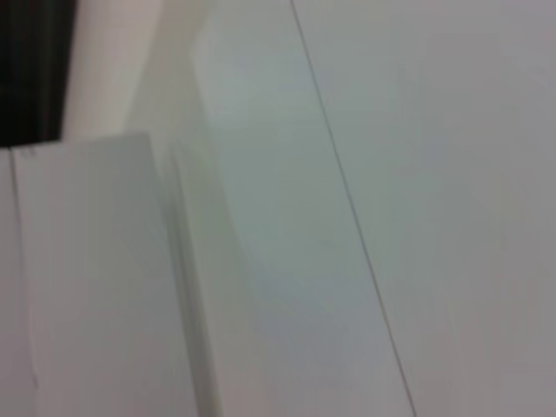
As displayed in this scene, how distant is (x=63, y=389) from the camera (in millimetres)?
1302

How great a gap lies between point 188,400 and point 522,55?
114.3 cm

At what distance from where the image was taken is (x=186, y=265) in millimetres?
1349

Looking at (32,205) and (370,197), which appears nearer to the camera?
(370,197)

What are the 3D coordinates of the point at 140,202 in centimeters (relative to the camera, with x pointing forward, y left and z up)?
(144.5, 39.4, 2.2)

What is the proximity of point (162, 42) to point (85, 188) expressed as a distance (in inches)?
17.64

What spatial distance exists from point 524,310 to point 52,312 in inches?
47.00

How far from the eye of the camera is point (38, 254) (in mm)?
1379

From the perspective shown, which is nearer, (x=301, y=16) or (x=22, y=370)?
(x=301, y=16)

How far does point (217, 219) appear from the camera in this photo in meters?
1.11

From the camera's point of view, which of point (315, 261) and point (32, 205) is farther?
point (32, 205)

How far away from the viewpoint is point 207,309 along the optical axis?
123.2 cm

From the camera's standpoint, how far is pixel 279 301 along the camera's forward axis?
2.906 ft

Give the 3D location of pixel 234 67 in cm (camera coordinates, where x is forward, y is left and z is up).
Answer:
(95.0, 8.8, 25.8)

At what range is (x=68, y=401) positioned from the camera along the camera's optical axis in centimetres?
129.7

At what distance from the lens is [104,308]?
4.456 feet

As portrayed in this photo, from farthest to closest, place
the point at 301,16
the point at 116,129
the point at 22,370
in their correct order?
1. the point at 116,129
2. the point at 22,370
3. the point at 301,16

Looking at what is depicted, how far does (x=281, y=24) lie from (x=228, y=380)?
74.6 centimetres

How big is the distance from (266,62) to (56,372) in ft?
3.12

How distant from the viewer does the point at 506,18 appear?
46.0cm

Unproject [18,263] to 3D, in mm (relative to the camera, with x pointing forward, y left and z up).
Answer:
(1366, 682, -136)

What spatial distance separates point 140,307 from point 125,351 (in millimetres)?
111

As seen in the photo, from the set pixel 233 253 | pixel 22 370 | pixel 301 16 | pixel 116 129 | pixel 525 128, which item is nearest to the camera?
pixel 525 128
